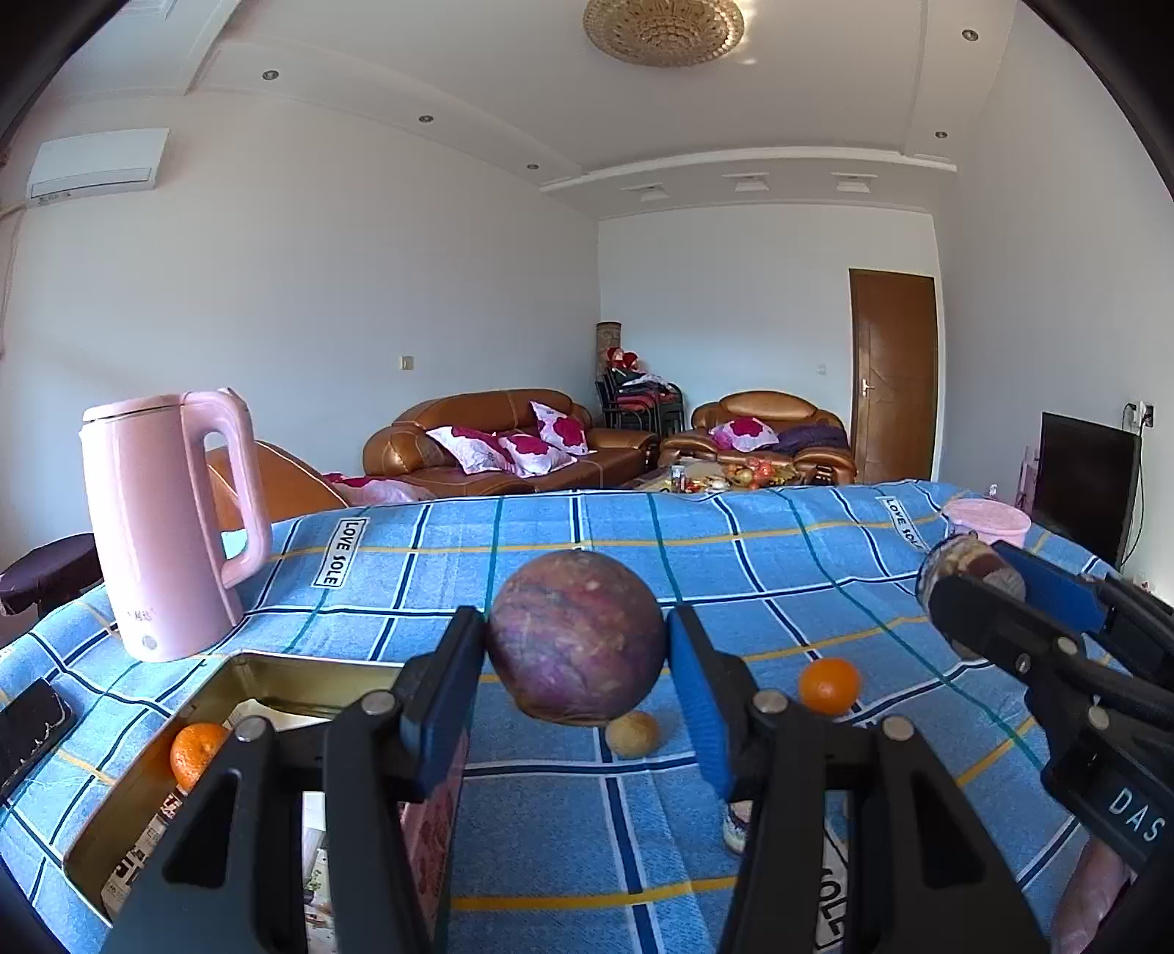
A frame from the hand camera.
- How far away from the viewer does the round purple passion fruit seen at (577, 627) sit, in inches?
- Roughly 4.0 in
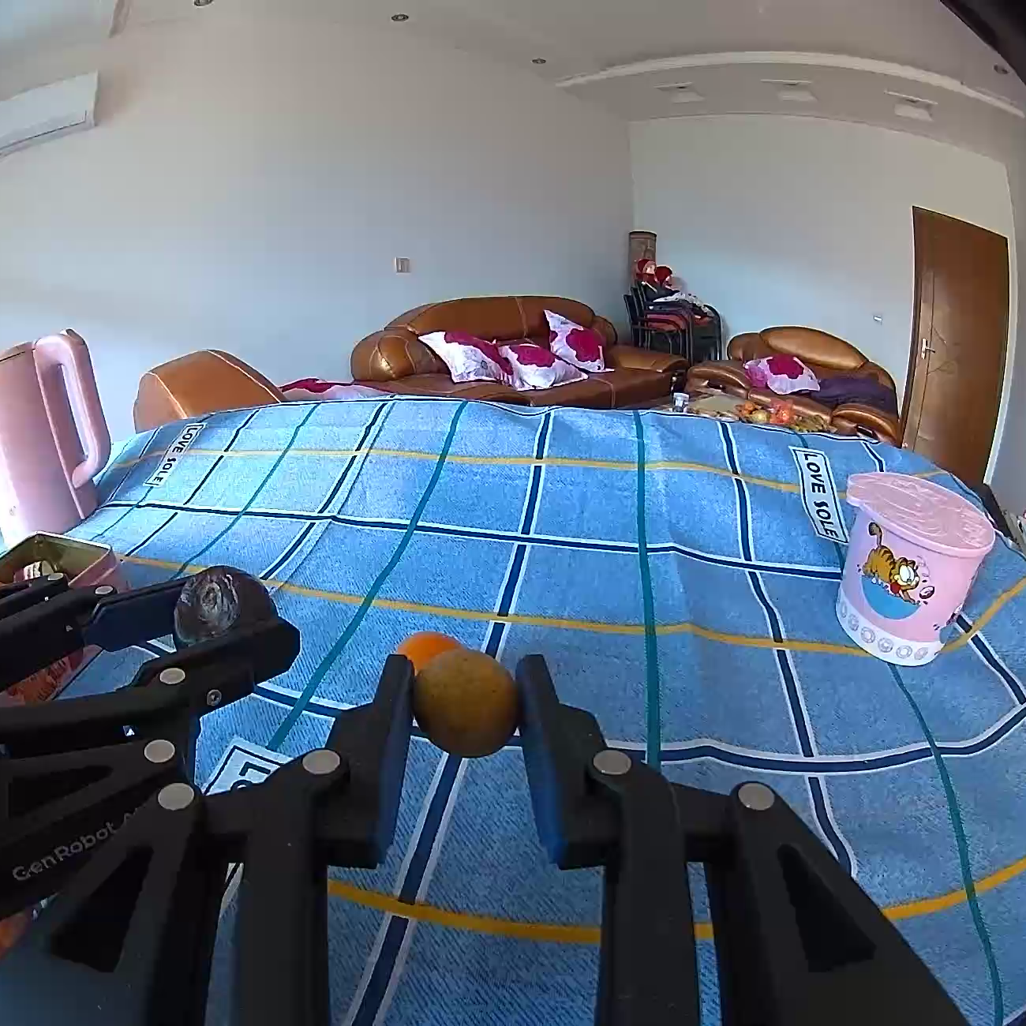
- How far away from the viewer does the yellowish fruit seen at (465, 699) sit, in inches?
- Roughly 4.1 in
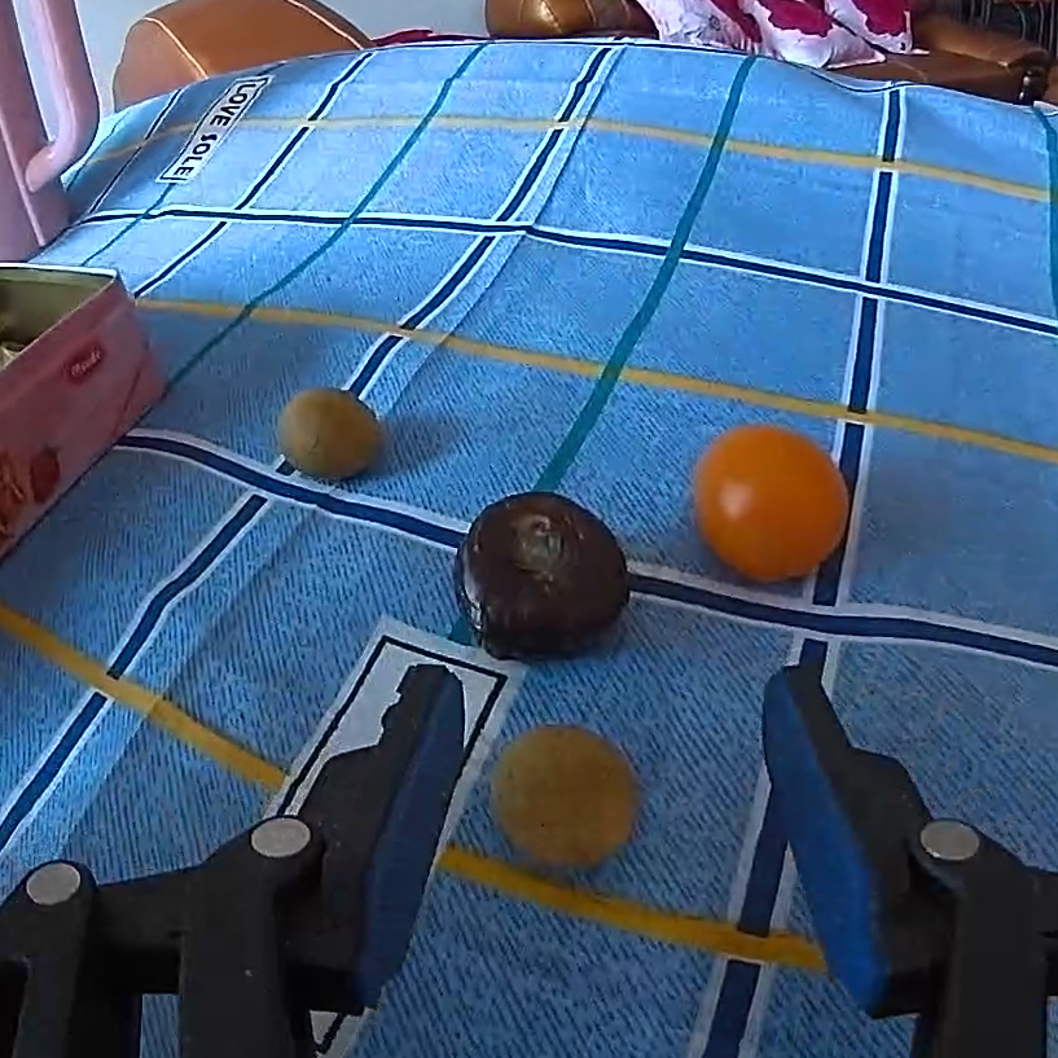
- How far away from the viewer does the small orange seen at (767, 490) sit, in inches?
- Roughly 6.9 in
